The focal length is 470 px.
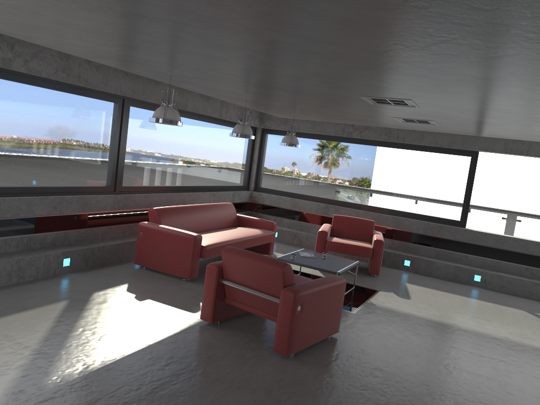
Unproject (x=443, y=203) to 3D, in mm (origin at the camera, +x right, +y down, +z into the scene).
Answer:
(3441, 16, 9289)

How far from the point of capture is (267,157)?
10980 mm

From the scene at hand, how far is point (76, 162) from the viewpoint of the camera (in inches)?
258

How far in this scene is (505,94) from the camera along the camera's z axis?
12.8 ft

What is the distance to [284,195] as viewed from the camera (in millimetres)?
10736

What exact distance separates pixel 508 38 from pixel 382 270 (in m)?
6.79

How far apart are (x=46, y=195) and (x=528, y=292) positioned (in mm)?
7894

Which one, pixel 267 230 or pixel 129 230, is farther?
pixel 267 230

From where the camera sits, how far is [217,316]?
500 cm

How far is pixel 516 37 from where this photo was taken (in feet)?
7.78

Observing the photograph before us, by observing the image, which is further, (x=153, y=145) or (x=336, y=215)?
(x=336, y=215)

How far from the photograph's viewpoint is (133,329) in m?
4.63

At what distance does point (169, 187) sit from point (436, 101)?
16.8ft

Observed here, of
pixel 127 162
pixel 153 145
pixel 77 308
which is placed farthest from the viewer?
pixel 153 145

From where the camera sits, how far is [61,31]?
373 centimetres

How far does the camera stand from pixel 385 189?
979 centimetres

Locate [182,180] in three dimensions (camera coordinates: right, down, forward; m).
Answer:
(-1.65, -0.42, 8.79)

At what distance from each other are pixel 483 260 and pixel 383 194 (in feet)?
7.57

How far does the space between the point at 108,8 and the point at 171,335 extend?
3.05 metres

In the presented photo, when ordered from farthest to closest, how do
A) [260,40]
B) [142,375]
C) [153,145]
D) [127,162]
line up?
[153,145]
[127,162]
[142,375]
[260,40]

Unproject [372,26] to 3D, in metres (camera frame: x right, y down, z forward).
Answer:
(0.55, -0.94, 2.51)

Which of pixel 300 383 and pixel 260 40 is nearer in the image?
pixel 260 40

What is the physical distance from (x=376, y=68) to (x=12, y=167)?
14.9 ft
